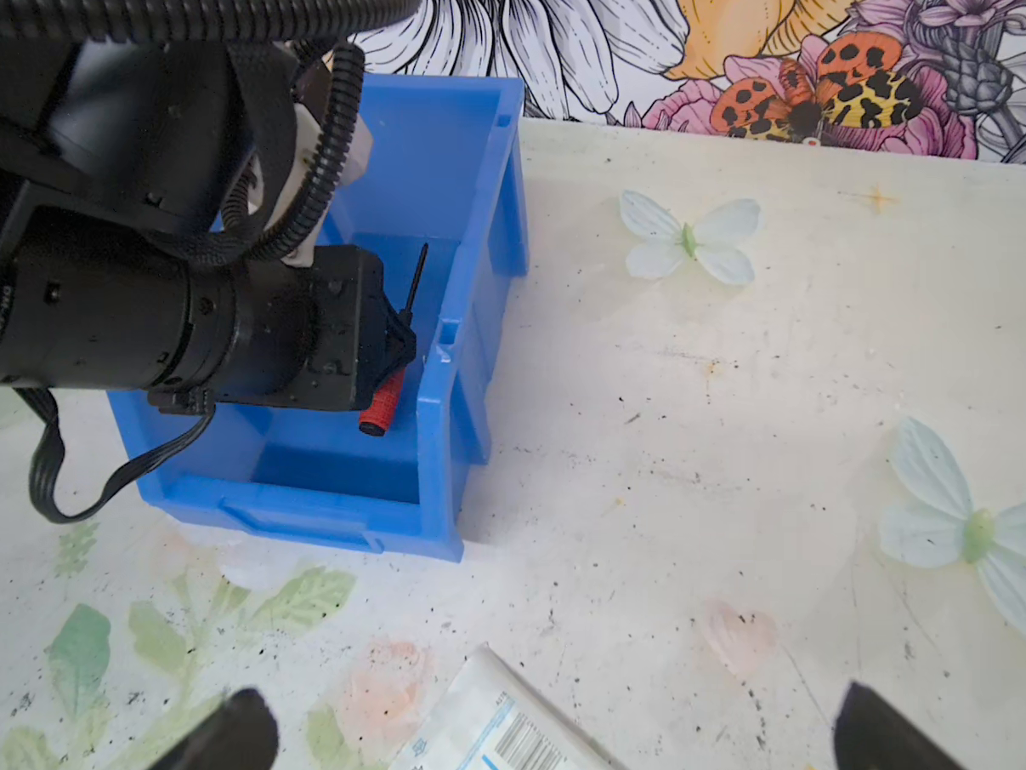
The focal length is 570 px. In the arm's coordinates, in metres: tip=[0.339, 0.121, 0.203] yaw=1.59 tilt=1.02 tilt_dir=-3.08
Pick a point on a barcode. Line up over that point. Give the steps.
Barcode: pixel (529, 750)
Going straight down, the gripper lands at: (573, 743)
Gap right in the picture ≈ -0.020 m
Gap up in the picture ≈ -0.003 m
Picture right, in the arm's axes = (cos(yaw), sin(yaw)) = (cos(1.59), sin(1.59)) = (-0.019, 1.000)
Picture up, in the arm's axes = (-sin(yaw), cos(yaw)) = (-1.000, -0.019)
Move = gap right × picture right + gap up × picture up = -0.020 × (-0.019, 1.000) + (-0.003) × (-1.000, -0.019) = (0.003, -0.020) m
New position = tip + move = (0.339, 0.121) + (0.003, -0.020) = (0.342, 0.101) m
Length of the move = √(0.003² + (-0.020)²) = 0.02022 m
Already lined up (within 0.02 m)? 0.02022 ≥ 0.02, so no
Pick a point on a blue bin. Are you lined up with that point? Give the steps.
Blue bin: pixel (359, 474)
Going straight down, the gripper lands at: (573, 743)
Gap right in the picture ≈ -0.121 m
Gap up in the picture ≈ 0.126 m
Picture right, in the arm's axes = (cos(yaw), sin(yaw)) = (cos(1.59), sin(1.59)) = (-0.019, 1.000)
Picture up, in the arm's axes = (-sin(yaw), cos(yaw)) = (-1.000, -0.019)
Move = gap right × picture right + gap up × picture up = -0.121 × (-0.019, 1.000) + 0.126 × (-1.000, -0.019) = (-0.124, -0.123) m
New position = tip + move = (0.339, 0.121) + (-0.124, -0.123) = (0.215, -0.002) m
Length of the move = √((-0.124)² + (-0.123)²) = 0.175 m
Lined up (within 0.02 m)? 0.175 ≥ 0.02, so no
